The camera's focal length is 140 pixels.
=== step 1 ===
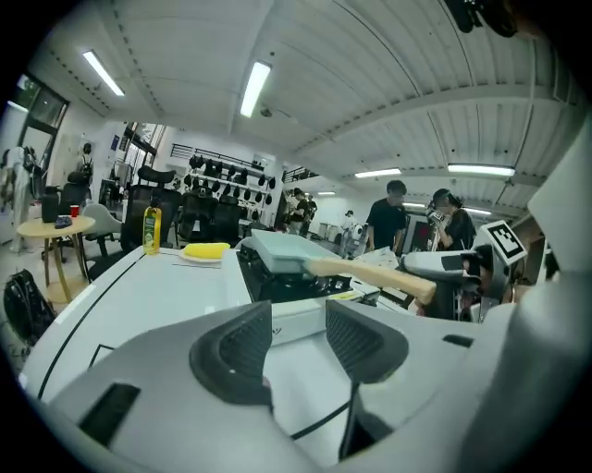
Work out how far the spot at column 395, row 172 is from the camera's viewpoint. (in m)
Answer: 2.49
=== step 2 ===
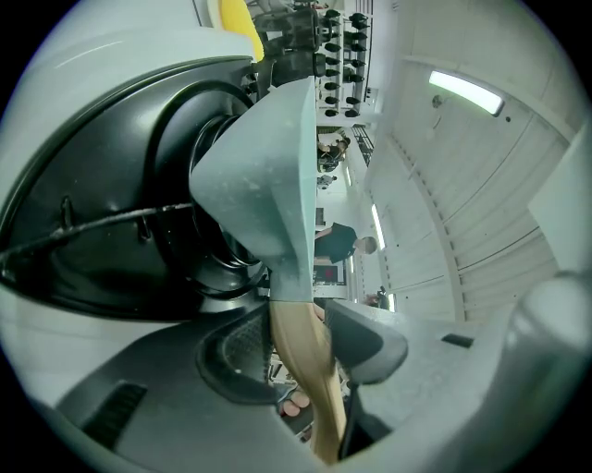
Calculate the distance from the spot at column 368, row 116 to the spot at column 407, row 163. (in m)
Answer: 1.44
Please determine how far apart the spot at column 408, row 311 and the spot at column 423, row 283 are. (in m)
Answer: 0.72
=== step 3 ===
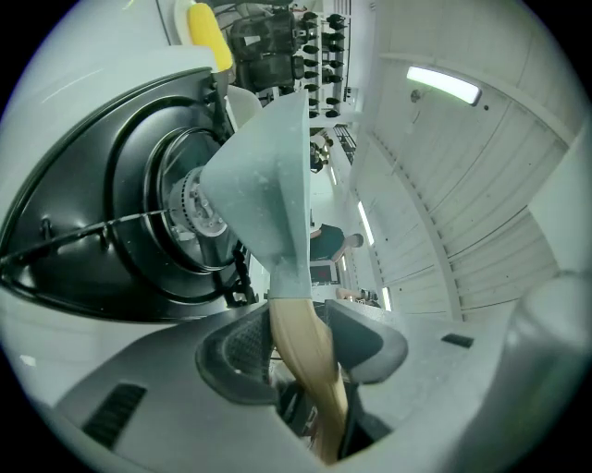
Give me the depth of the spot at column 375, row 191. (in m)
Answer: 3.22
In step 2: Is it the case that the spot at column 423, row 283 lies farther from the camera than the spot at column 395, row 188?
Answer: Nope.
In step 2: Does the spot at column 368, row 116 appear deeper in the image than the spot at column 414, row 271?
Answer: Yep.
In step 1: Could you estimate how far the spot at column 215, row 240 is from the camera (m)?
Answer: 1.98
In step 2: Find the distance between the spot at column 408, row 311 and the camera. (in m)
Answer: 2.11
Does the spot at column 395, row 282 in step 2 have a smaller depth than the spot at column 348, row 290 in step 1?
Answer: Nope.
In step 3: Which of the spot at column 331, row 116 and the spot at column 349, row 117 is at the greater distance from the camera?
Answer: spot at column 349, row 117
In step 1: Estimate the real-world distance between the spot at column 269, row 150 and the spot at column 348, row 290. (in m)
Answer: 4.10
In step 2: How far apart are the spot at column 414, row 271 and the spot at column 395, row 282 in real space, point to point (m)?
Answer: 0.75
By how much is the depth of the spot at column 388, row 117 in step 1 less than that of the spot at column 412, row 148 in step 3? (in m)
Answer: 0.33
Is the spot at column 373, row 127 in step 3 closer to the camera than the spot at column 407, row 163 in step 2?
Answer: Nope.
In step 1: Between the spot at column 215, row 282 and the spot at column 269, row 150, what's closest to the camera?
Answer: spot at column 215, row 282
